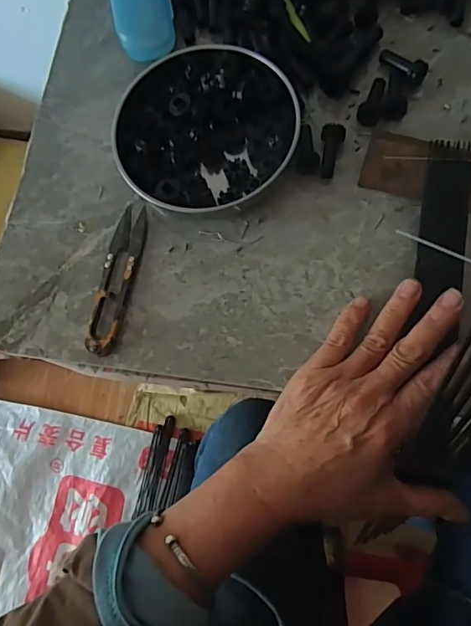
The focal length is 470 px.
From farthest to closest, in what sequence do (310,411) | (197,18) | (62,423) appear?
(62,423), (197,18), (310,411)

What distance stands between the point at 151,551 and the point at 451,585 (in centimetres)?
37.5

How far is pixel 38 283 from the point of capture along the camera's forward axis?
371mm

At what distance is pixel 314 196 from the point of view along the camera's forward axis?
14.06 inches

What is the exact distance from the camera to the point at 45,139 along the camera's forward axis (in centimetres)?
40.5

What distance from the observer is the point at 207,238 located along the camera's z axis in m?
0.360

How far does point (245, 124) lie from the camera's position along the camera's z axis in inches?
14.49

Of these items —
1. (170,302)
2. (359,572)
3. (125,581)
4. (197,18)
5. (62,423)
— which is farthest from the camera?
(62,423)

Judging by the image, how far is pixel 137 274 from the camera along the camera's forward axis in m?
0.358

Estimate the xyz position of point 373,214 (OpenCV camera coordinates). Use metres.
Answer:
(0.102, -0.073, 0.346)

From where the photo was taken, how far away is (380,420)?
0.904 feet

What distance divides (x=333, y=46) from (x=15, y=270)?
1.016ft

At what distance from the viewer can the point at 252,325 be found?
1.109 feet

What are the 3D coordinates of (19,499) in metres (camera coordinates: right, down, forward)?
(-0.503, 0.437, 1.110)

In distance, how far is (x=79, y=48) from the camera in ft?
1.399

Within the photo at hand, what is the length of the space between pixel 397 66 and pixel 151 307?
0.266 meters

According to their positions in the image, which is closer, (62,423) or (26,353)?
(26,353)

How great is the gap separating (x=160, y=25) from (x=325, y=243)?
0.761 feet

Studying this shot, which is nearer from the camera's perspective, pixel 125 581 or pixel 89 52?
pixel 125 581

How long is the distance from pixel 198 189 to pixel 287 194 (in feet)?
0.224

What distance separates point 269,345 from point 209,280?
0.219 feet

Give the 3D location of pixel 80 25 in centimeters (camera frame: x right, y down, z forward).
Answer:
(-13.9, -25.9, 43.1)
